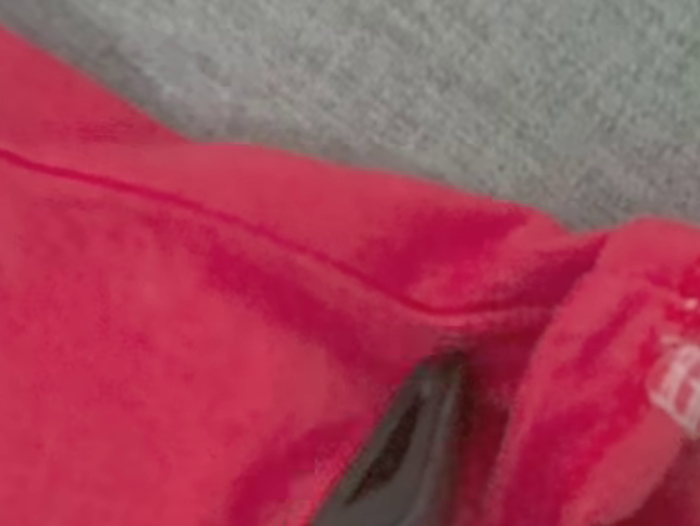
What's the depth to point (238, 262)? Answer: Roughly 0.11 meters.
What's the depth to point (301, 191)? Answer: Roughly 0.11 meters.
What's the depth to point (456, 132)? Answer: Roughly 0.11 meters.
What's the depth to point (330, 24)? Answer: Roughly 0.11 meters.
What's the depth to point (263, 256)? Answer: Roughly 0.11 meters.
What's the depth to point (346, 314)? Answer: Roughly 0.11 meters.
